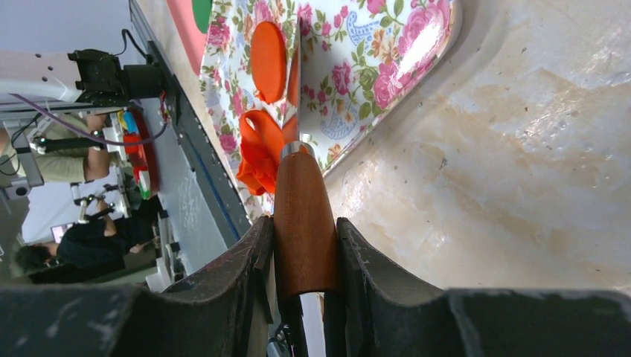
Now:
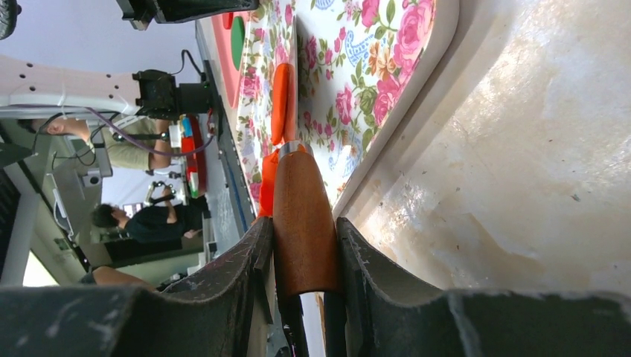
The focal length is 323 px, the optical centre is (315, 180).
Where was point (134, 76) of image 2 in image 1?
[70, 56]
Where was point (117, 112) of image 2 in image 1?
[53, 101]
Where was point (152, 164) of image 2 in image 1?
[89, 174]
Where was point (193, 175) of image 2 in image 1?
[142, 174]
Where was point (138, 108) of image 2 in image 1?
[80, 92]
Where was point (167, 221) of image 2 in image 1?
[106, 234]
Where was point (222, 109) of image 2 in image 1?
[178, 89]
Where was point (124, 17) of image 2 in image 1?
out of view
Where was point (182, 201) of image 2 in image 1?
[123, 213]
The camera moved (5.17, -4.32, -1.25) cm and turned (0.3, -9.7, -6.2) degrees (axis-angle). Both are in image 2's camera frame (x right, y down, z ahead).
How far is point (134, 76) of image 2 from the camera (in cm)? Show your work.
Match in image 1: (70, 56)
Lens distortion: small
Without the rotation = (70, 56) rotated by (-0.3, 9.7, 6.2) degrees = (160, 50)
Disparity in x = 160 - 134 = 26 px
Pixels from centre = 160 - 315 = -155 px
Depth = (focal length * move right - pixels from centre * move ahead) / disparity = (323 * 5.17 - (-155) * (-1.25)) / 26 = (1669.91 - 193.75) / 26 = 1476.16 / 26 = 56.8 cm
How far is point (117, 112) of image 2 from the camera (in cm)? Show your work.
Match in image 1: (53, 101)
Lens distortion: small
Without the rotation = (53, 101) rotated by (-0.3, 9.7, 6.2) degrees = (142, 89)
Disparity in x = 142 - 117 = 25 px
Pixels from centre = 142 - 315 = -173 px
Depth = (focal length * move right - pixels from centre * move ahead) / disparity = (323 * 5.17 - (-173) * (-1.25)) / 25 = (1669.91 - 216.25) / 25 = 1453.66 / 25 = 58.1 cm
